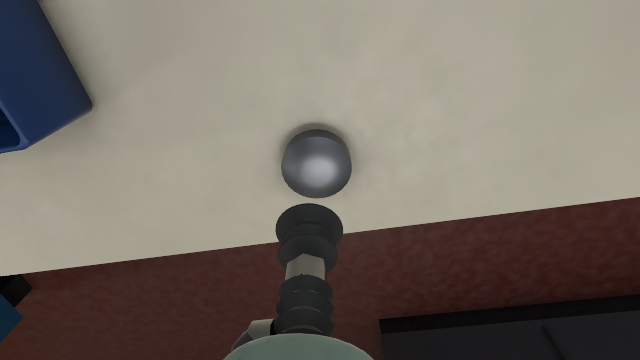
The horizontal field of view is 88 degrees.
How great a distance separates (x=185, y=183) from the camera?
363mm

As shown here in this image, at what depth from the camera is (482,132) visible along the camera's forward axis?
32.7 cm

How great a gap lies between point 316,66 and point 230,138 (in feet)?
0.365

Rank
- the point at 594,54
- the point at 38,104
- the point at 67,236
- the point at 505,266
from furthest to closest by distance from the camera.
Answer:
the point at 505,266, the point at 67,236, the point at 594,54, the point at 38,104

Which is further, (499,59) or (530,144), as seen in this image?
(530,144)

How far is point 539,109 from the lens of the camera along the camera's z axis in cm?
31.4

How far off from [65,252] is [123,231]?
0.091 meters

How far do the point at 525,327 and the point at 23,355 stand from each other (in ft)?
8.530

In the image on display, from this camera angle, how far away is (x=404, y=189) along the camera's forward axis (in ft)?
1.189

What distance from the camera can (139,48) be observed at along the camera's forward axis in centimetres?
29.2

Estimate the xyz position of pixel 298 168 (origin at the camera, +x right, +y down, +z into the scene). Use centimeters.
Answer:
(-2.1, -1.1, 32.2)

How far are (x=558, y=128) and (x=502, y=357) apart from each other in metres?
1.427

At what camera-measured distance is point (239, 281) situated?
1520 mm

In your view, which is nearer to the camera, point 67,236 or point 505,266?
point 67,236

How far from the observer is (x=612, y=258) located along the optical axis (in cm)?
141.0

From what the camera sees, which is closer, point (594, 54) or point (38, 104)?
point (38, 104)

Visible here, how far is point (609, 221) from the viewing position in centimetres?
131.0

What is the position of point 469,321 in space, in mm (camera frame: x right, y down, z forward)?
(692, 655, 1549)

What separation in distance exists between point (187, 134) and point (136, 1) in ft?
0.388

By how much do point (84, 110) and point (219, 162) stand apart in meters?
0.126

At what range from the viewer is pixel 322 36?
28.4cm

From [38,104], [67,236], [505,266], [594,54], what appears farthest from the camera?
[505,266]

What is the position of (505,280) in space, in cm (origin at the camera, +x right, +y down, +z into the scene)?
(82.5, 44.7, 148.8)
